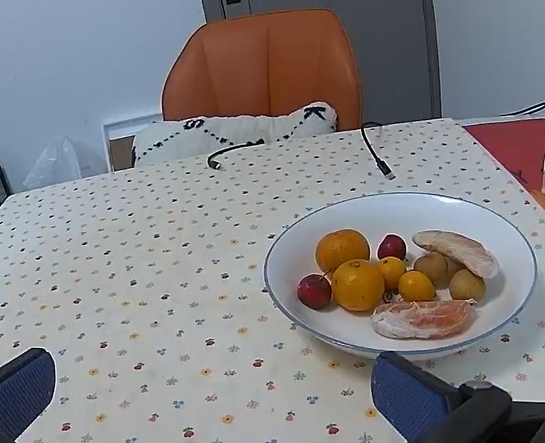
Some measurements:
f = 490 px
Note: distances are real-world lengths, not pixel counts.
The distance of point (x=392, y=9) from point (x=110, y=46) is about 1.11m.
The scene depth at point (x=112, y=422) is 0.30m.
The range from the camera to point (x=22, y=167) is 1.95m.
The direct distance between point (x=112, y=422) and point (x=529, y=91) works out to 1.36m.
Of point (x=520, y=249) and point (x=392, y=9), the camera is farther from point (x=392, y=9).
